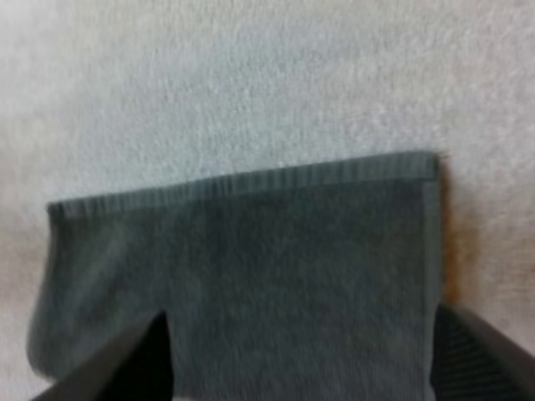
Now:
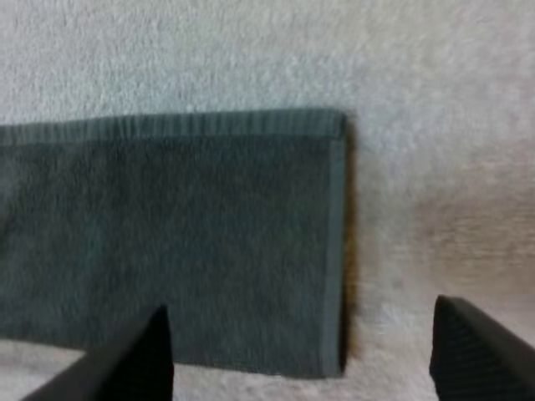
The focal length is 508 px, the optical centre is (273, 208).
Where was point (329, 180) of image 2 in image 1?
[425, 222]
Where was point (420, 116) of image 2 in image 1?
[515, 152]
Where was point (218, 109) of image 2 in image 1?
[309, 162]
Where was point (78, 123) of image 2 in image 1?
[180, 186]
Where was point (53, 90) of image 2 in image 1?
[156, 159]
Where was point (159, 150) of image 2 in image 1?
[253, 205]
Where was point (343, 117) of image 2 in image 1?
[435, 158]
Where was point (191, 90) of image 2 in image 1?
[282, 148]
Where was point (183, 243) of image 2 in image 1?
[279, 292]
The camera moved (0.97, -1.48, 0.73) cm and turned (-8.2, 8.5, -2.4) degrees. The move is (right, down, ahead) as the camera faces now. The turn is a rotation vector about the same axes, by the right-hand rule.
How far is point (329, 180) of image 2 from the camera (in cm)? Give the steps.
Same point in image 1: (425, 222)
Lens distortion: small
Corrected for the turn = (425, 222) rotated by (8.2, -8.5, 2.4) degrees = (347, 154)
Parallax in y = 154 - 180 = -26 px
Pixels from centre = 154 - 208 = -54 px
Depth = (focal length * move down - pixels from centre * move ahead) / parallax = (508 * (-1.48) - (-54) * 0.73) / (-26) = (-751.84 - (-39.42)) / (-26) = -712.42 / (-26) = 27.4 cm
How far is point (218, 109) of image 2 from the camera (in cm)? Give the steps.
Same point in image 1: (309, 162)
Lens distortion: small
Corrected for the turn = (309, 162) rotated by (8.2, -8.5, 2.4) degrees = (237, 87)
Parallax in y = 87 - 109 = -22 px
Pixels from centre = 87 - 208 = -121 px
Depth = (focal length * move down - pixels from centre * move ahead) / parallax = (508 * (-1.48) - (-121) * 0.73) / (-22) = (-751.84 - (-88.33)) / (-22) = -663.51 / (-22) = 30.2 cm
